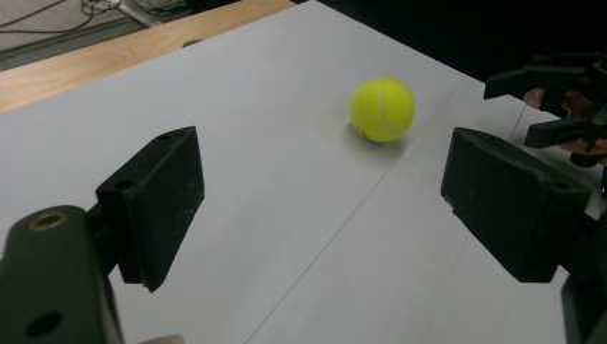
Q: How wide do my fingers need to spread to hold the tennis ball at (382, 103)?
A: 2.5 in or so.
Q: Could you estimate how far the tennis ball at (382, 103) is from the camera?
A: I'd say 11.8 in.
